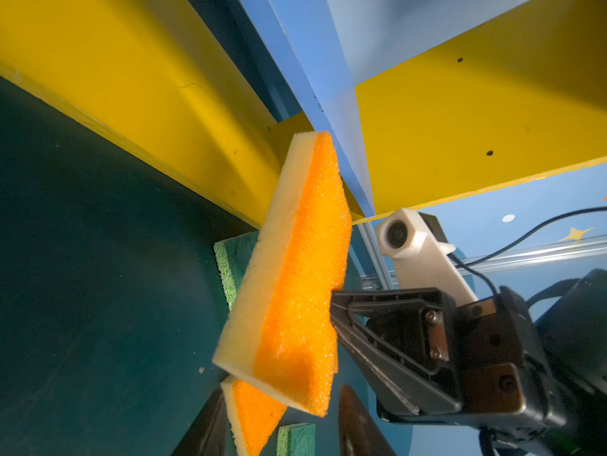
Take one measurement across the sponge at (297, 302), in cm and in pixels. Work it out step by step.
True size ≈ 10.7 cm
Endpoints: (265, 394), (340, 181)
Size in the image = √((340 − 265)² + (394 − 181)²) = 226 px
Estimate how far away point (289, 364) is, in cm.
9.7
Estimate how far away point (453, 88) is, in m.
0.314
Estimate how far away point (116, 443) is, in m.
0.159
